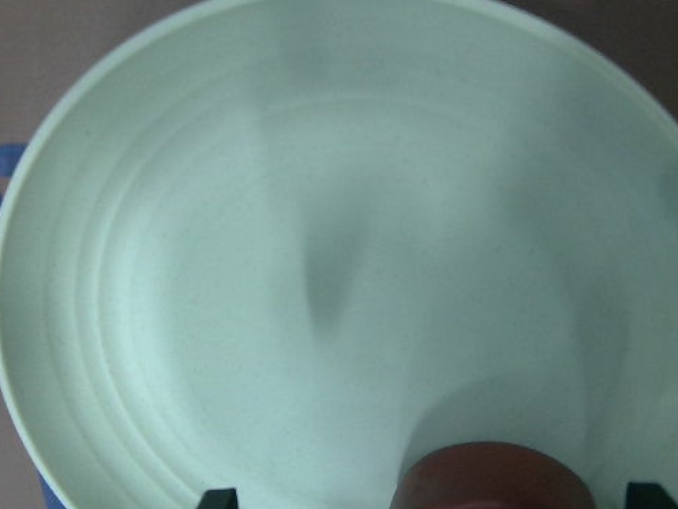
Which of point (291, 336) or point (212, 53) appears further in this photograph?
point (291, 336)

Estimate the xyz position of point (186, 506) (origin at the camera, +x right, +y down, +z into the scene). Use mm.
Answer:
(-50, 83, 209)

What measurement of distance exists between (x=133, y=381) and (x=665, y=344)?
155 millimetres

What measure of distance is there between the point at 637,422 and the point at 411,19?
0.125 metres

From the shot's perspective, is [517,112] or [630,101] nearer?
[630,101]

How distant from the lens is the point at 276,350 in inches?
7.49

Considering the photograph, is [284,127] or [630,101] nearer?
[630,101]

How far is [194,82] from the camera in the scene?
6.18 inches

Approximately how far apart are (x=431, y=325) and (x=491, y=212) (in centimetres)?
3.7

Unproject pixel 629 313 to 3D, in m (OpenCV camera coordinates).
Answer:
(0.078, 0.016, 0.165)

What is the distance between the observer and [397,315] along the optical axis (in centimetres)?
18.1

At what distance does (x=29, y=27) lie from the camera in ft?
0.573

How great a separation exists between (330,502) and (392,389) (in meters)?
0.048

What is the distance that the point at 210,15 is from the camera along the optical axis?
0.139 m

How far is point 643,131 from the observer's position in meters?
0.136

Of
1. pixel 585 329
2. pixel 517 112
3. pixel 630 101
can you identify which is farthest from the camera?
pixel 585 329

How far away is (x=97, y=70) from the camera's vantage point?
145 mm

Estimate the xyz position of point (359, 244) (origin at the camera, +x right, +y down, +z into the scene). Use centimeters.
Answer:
(0.6, -0.3, 17.5)

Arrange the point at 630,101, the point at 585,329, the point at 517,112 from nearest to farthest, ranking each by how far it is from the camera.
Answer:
the point at 630,101, the point at 517,112, the point at 585,329

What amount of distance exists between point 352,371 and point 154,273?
0.211 ft

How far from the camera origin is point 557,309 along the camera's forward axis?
0.564ft

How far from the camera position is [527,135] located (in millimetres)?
154

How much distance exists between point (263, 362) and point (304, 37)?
0.095m
